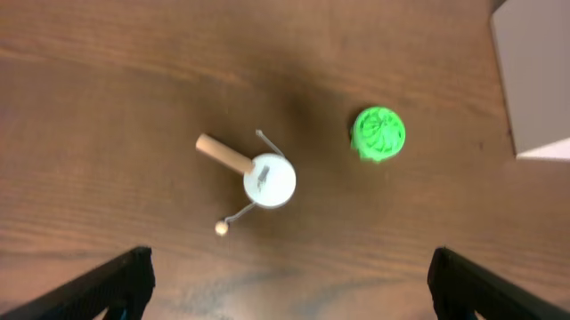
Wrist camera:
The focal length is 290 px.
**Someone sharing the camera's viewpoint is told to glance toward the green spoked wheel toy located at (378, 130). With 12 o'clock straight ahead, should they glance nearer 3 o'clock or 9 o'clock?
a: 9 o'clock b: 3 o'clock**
b

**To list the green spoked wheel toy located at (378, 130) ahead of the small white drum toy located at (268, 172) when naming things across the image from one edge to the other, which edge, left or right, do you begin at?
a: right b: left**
a

